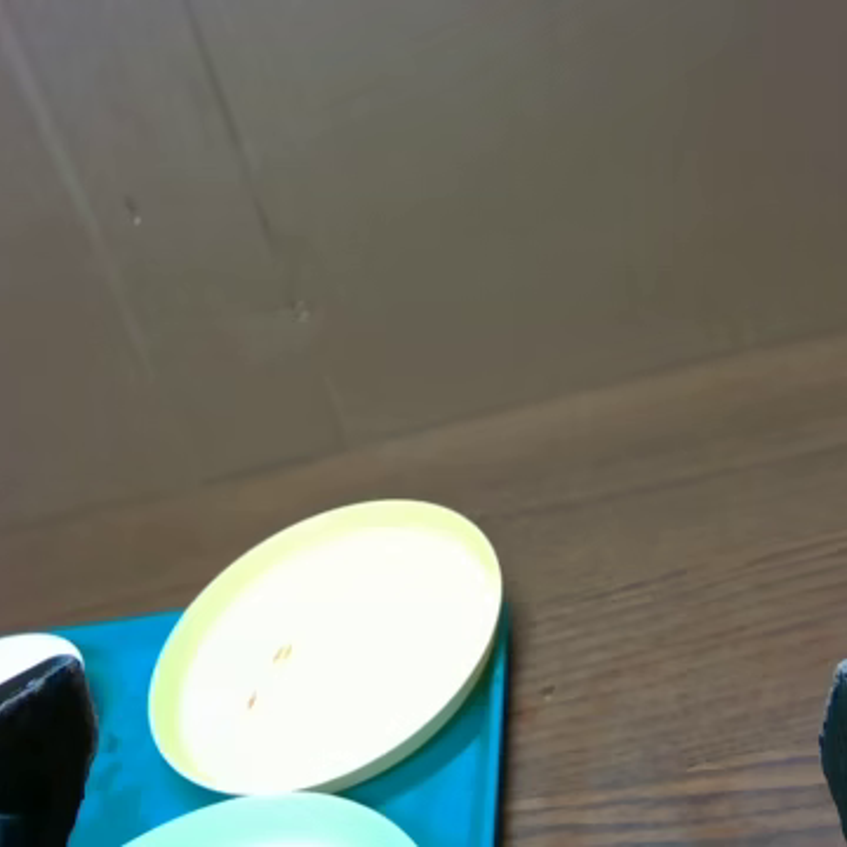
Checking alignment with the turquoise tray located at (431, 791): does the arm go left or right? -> The side of the gripper that the turquoise tray located at (431, 791) is on is the left.
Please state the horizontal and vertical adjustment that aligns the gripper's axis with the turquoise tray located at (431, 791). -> To center the turquoise tray located at (431, 791) on the tool axis, the gripper moves 0.4 in to the left and 7.7 in down.
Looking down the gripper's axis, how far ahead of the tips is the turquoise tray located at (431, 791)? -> The forward offset of the turquoise tray located at (431, 791) from the gripper's fingertips along the gripper's axis is 5.8 in.
